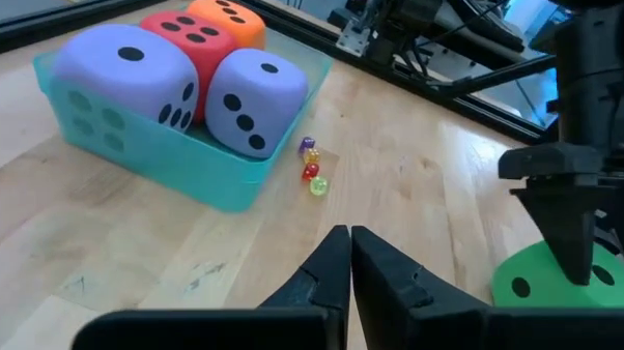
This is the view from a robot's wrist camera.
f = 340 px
The z-distance from the camera to the surface at column 347, row 53 is 603 mm.
Along the camera's viewing axis, the surface at column 490, row 286 is 322 mm out.
The z-distance from the camera to the surface at column 262, row 279 is 249 mm.
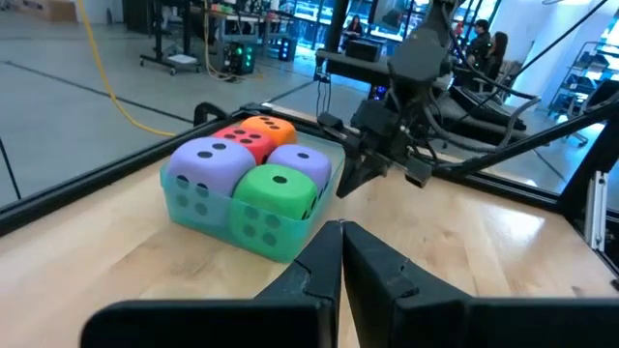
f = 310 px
The z-distance from the camera to the surface at column 155, row 226 is 363 mm.
Along the camera's viewing axis, the surface at column 386, row 106 is 414 mm out.
The z-distance from the camera to the surface at column 8, row 217 is 306 mm.
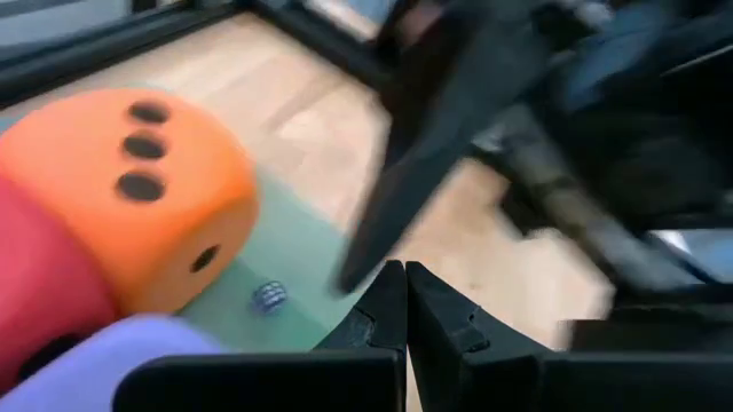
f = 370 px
The z-distance from the camera to the surface at column 25, row 63 is 219 mm.
Along the camera's viewing axis, the surface at column 627, row 282 is 141 mm out.
The z-distance from the camera to the surface at column 478, row 158 is 417 mm.
